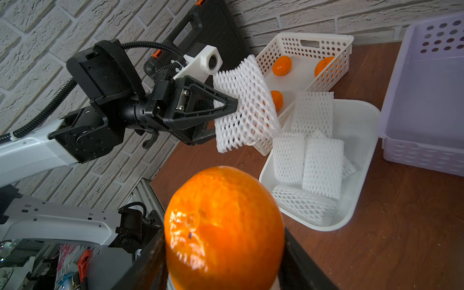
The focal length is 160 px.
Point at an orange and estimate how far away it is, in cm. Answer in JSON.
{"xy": [224, 233], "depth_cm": 6.5}
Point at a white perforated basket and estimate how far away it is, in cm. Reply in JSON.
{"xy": [292, 44], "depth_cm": 52.8}
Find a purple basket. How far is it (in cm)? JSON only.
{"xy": [414, 125], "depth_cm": 29.0}
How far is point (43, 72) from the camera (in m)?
0.475
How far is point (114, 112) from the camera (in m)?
0.232
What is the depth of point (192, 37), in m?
0.566
